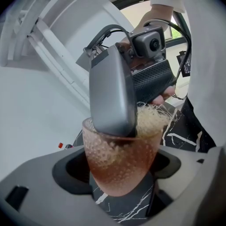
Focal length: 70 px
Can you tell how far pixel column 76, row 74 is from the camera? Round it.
It's 51cm away.

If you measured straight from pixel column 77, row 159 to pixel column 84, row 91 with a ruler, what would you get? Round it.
I'd say 69cm.

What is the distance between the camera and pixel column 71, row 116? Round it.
Looks like 81cm.

